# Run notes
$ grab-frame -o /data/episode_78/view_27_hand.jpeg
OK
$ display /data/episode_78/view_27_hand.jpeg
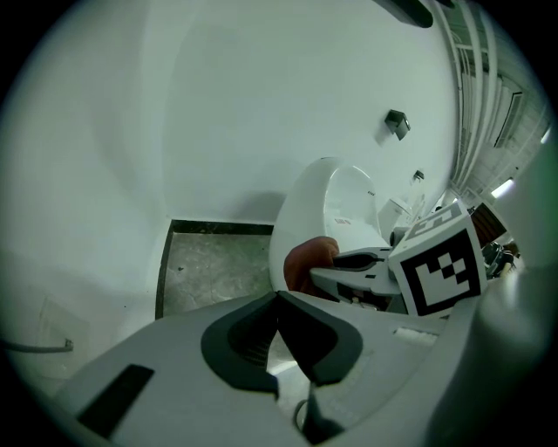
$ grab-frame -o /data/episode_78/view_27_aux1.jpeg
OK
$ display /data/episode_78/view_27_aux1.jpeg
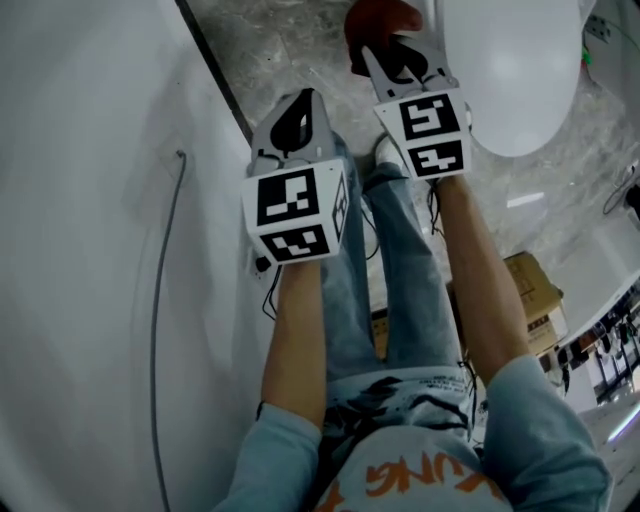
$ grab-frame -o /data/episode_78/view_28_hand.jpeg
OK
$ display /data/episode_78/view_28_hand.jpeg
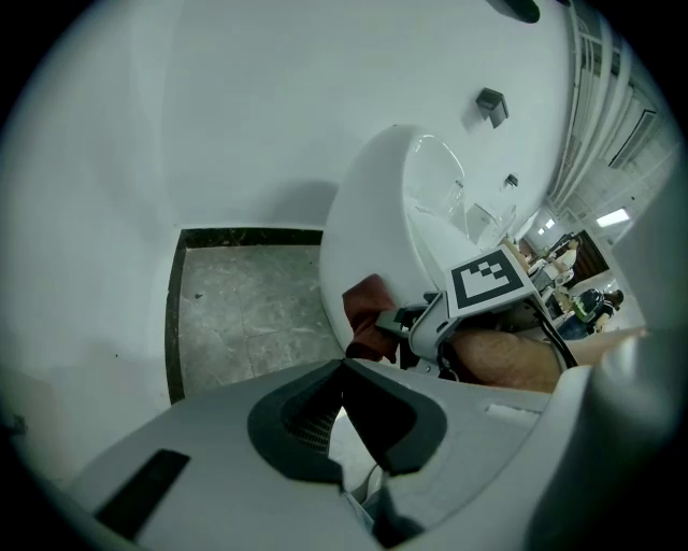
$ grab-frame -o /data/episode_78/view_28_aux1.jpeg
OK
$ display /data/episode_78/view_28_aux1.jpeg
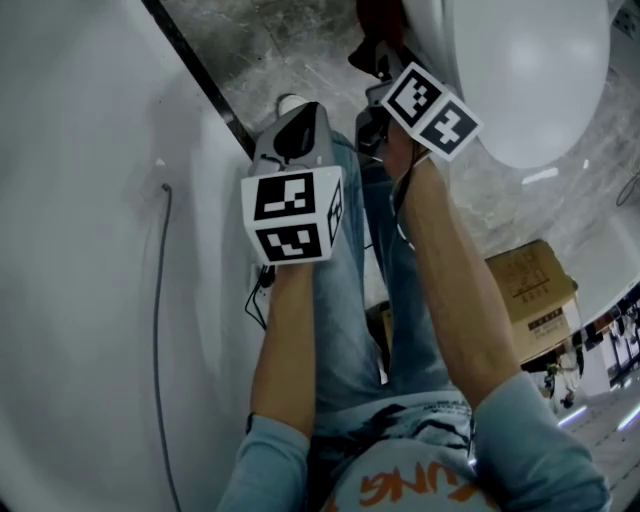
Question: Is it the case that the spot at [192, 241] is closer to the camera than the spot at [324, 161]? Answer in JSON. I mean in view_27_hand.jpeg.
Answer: {"result": false}

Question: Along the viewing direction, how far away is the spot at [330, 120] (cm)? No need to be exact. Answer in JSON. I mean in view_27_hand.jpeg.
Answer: {"result_cm": 52}

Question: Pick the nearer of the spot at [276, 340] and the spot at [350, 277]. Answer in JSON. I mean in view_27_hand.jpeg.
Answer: {"result": "spot at [350, 277]"}

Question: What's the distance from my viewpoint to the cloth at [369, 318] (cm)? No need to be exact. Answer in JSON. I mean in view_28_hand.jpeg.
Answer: {"result_cm": 25}

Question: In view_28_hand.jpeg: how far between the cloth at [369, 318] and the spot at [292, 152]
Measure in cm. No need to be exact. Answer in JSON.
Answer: {"result_cm": 54}

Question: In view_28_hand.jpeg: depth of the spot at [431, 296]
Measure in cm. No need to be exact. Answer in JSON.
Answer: {"result_cm": 14}

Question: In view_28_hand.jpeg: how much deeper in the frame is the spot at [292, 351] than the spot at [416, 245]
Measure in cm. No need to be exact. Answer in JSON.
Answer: {"result_cm": 22}

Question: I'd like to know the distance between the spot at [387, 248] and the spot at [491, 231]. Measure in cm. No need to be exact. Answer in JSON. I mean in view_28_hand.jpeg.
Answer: {"result_cm": 120}

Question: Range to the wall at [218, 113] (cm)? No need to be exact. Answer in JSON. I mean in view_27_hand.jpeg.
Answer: {"result_cm": 38}

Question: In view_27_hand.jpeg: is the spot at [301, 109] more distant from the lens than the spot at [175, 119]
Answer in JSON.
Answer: {"result": true}

